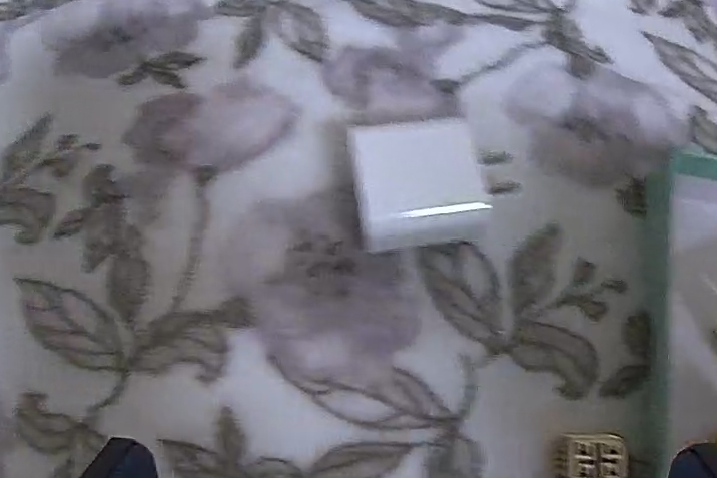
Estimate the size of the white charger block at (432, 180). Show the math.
Physical size ~ 4.2 cm
Edge pixels: (357, 191), (482, 173)
Apparent size = sqrt((482 - 357)**2 + (191 - 173)**2) = 126 px
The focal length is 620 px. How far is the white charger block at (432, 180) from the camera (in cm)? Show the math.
Depth = focal length * physical size / apparent size = 620 * 4.2 / 126 = 20.7 cm
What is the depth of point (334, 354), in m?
0.206
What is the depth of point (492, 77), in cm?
24.6
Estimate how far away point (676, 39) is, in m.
0.267
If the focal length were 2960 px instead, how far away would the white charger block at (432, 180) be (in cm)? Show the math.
Depth = focal length * physical size / apparent size = 2960 * 4.2 / 126 = 98.7 cm
